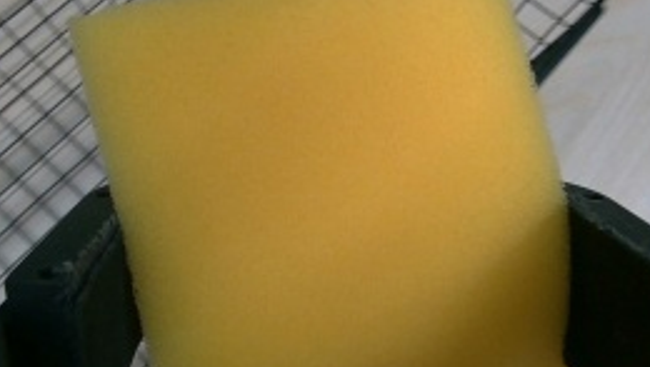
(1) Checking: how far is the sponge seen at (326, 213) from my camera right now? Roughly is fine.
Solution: 8 cm
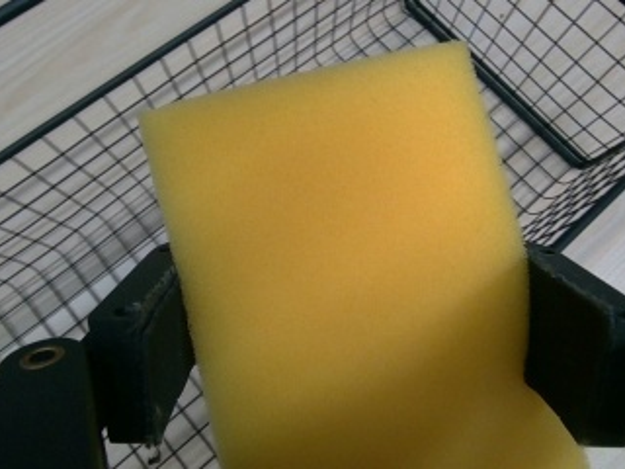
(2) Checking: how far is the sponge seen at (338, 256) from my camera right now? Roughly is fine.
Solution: 8 cm
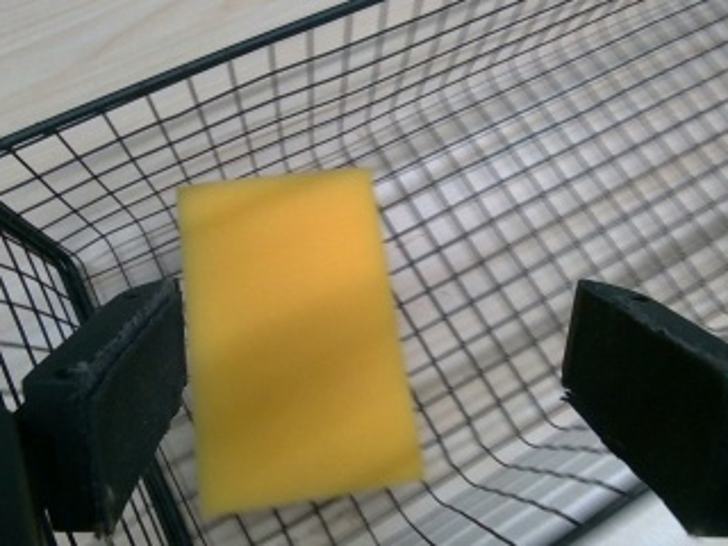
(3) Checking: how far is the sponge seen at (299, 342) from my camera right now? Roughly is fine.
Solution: 16 cm
